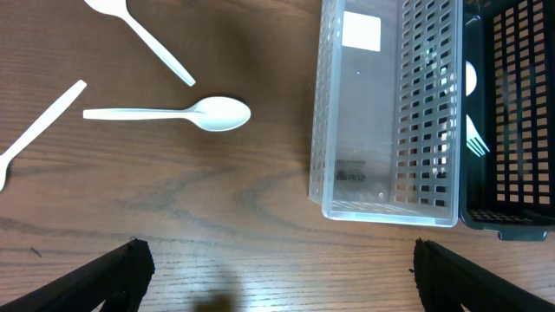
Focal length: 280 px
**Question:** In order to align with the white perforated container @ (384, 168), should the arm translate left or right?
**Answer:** Right

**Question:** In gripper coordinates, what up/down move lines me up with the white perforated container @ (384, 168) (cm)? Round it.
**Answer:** 9 centimeters down

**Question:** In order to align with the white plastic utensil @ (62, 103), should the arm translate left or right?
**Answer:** Left

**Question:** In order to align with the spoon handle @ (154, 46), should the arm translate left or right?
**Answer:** Left

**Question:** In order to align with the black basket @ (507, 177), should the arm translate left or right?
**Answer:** Right

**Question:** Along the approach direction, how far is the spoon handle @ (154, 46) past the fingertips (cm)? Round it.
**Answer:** 25 centimeters

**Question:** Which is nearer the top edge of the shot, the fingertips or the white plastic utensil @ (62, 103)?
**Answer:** The white plastic utensil @ (62, 103)

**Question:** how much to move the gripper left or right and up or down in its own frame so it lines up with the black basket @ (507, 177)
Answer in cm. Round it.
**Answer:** 27 centimeters right; 10 centimeters down

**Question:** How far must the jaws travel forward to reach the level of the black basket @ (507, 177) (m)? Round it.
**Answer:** 0.22 meters

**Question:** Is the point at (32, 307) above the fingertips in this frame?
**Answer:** No

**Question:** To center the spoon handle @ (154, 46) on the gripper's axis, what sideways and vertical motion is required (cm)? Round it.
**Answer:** 13 centimeters left; 5 centimeters up

